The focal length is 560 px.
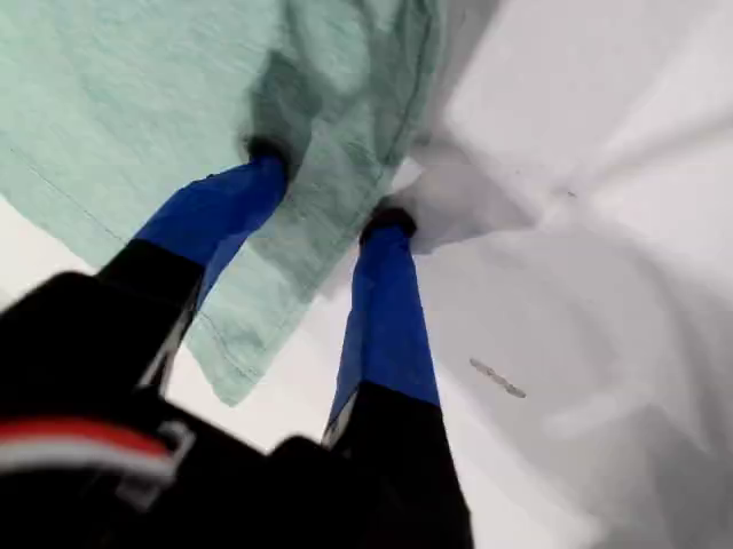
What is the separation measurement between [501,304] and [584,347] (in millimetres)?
27

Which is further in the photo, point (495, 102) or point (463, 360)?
point (463, 360)

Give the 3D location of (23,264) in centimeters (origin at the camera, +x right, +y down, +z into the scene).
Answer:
(-17.3, -0.5, 28.9)

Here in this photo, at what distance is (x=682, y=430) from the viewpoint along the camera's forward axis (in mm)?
166

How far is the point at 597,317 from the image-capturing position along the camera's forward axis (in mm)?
158

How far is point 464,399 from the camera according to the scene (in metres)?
0.195

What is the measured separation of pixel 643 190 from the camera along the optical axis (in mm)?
136

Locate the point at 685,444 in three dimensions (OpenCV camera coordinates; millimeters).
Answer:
(95, 50, 168)

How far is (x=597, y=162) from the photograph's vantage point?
13.7 centimetres

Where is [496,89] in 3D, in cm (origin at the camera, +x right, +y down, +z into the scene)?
(3.3, -4.5, 13.8)

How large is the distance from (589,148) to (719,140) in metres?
0.026

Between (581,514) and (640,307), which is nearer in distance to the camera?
(640,307)

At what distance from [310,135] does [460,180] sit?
0.144 ft

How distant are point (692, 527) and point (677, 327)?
0.079 metres

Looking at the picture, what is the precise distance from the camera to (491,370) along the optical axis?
18.4 centimetres

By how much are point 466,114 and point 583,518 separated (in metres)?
0.148

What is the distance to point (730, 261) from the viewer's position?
0.444 feet

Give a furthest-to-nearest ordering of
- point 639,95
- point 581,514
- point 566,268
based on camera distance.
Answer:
1. point 581,514
2. point 566,268
3. point 639,95

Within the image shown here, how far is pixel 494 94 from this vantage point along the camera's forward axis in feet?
0.457

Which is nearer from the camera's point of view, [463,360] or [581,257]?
[581,257]

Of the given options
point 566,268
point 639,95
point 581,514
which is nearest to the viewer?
point 639,95

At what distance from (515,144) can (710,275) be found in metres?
0.057

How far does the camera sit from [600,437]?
179 millimetres
